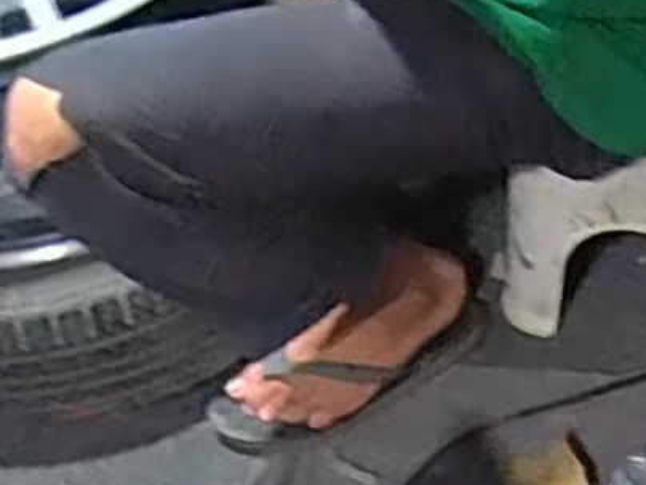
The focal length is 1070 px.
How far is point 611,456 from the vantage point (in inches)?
34.43

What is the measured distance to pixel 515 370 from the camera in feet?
3.114

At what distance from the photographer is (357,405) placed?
3.096 ft

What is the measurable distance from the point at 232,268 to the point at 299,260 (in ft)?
0.200

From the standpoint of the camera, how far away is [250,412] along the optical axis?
0.967m

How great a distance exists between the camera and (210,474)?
37.22 inches

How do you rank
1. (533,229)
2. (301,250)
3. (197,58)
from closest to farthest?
(197,58), (301,250), (533,229)

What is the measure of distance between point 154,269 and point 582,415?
1.276 ft

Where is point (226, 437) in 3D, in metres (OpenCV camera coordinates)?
(-0.082, 0.170, 0.964)

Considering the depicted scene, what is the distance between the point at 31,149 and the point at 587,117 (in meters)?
0.356

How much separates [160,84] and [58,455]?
0.501 metres

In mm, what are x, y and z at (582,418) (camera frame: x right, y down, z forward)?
(220, 150, 891)

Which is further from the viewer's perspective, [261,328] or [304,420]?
[304,420]

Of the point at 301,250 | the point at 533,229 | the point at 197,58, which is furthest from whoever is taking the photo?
the point at 533,229

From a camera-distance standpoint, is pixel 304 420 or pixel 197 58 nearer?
pixel 197 58

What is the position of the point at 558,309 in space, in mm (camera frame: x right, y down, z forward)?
(211, 61, 946)

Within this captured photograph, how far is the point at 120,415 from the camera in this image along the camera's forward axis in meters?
0.999

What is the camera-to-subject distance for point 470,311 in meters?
0.994

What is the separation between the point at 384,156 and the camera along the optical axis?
0.742 meters

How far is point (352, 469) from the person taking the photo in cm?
92.5

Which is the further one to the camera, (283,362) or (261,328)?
(283,362)

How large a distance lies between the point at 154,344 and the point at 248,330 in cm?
14.0

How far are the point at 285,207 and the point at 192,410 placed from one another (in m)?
0.347
